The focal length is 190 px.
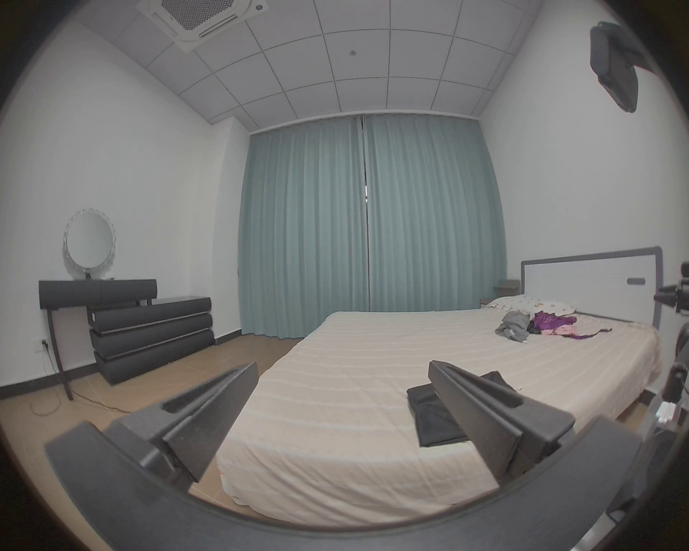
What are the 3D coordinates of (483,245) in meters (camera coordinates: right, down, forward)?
(1.619, -0.358, 1.828)

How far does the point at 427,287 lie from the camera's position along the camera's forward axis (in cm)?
191.7

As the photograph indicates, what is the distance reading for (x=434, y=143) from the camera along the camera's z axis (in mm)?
1887

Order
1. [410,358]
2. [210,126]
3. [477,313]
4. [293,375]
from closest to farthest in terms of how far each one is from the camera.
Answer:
[293,375], [410,358], [477,313], [210,126]

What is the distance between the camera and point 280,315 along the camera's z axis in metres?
2.144

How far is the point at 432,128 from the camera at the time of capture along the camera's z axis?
74.21 inches

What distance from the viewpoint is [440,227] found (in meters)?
1.892

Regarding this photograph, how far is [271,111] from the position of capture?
1843mm

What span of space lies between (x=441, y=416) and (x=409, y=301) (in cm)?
168.8

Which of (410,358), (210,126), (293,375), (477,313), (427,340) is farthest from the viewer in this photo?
(210,126)

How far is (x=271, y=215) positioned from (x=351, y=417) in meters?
2.272

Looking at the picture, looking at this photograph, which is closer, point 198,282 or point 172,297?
point 172,297

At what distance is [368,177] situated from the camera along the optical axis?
1992 millimetres

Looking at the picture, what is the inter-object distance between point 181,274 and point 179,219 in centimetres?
63.6

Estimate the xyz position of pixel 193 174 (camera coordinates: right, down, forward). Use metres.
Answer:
(-1.861, -1.258, 1.747)

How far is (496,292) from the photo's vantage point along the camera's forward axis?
1.833 m

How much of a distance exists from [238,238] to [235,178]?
2.617 feet

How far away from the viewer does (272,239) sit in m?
2.152

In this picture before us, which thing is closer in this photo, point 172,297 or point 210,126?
point 172,297

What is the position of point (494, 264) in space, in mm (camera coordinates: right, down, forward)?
(1763, -131, 1815)

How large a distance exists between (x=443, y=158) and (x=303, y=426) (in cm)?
268.4

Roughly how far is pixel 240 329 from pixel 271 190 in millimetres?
1836

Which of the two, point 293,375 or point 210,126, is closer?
point 293,375
